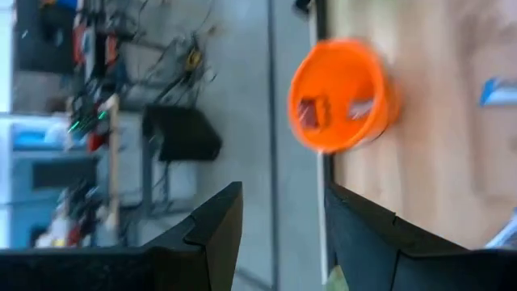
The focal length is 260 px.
**How much lateral travel brings the tool tip in line with the orange basket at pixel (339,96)? Reply in plain English.**
The side-to-side move that centers the gripper on the orange basket is 13.7 centimeters to the right.

**Ignoring left-right and up-down, how far ahead of the fingers along the tool axis is the orange basket? Reply in plain English.**
The fingertips would come level with the orange basket after a forward move of 40.2 centimeters.

